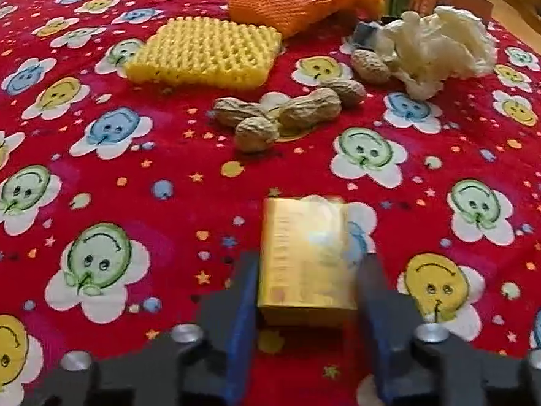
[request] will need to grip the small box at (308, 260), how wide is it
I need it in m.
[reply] roughly 0.028 m
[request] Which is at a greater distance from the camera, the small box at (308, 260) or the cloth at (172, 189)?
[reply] the cloth
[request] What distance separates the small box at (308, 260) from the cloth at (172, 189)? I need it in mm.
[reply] roughly 66 mm
